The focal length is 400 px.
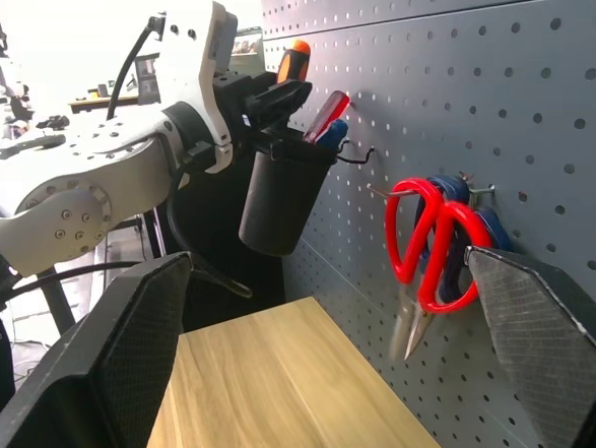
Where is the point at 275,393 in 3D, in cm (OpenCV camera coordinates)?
(-2.7, 20.5, 47.8)

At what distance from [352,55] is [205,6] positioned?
18.0 centimetres

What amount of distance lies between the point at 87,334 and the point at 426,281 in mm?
247

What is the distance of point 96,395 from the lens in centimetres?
6.0

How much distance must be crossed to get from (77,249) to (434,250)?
22.2cm

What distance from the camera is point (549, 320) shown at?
0.073m

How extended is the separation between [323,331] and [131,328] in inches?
20.73

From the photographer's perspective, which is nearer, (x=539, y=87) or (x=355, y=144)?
(x=539, y=87)

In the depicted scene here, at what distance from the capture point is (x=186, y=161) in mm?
265

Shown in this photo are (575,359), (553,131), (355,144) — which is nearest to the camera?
(575,359)

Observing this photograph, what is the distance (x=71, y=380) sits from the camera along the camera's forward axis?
0.057m

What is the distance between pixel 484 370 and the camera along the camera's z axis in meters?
0.293

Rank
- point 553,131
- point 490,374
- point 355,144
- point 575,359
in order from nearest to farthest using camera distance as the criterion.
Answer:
point 575,359 < point 553,131 < point 490,374 < point 355,144

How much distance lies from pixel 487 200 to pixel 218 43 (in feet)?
0.654

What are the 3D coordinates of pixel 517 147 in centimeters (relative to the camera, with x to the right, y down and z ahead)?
(12.6, -4.4, 23.0)

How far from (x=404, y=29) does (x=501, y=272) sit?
0.869 ft

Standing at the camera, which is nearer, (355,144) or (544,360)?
(544,360)

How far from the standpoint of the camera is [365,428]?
0.423 meters

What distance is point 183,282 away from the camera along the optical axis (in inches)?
3.92

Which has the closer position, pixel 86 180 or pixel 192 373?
pixel 86 180

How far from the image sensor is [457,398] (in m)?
0.334

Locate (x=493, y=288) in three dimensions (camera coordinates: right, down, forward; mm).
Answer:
(46, 15, 94)

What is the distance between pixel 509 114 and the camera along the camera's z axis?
23.1 centimetres
